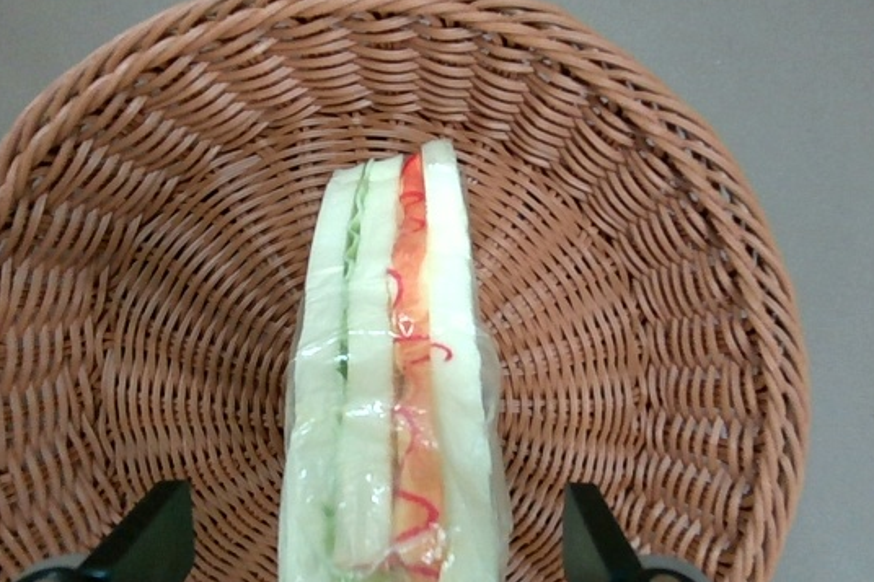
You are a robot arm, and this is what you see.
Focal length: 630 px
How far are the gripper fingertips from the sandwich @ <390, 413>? 0.026 meters from the fingertips.
